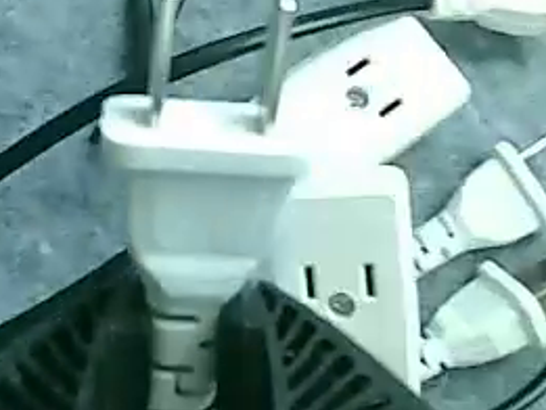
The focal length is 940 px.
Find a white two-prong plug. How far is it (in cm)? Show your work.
Pixel: (212, 172)
Endpoints: (129, 203), (289, 192)
Apparent span = √((289 − 129)² + (203 − 192)²) = 160 px
True span ≈ 2.0 cm
Distance = focal length × true span ÷ apparent span = 940 × 2.0 ÷ 160 = 11.8 cm
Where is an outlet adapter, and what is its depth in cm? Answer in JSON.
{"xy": [346, 243], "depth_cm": 19.2}
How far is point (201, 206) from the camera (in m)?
0.116
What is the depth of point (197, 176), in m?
0.114
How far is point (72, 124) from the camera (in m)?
0.204
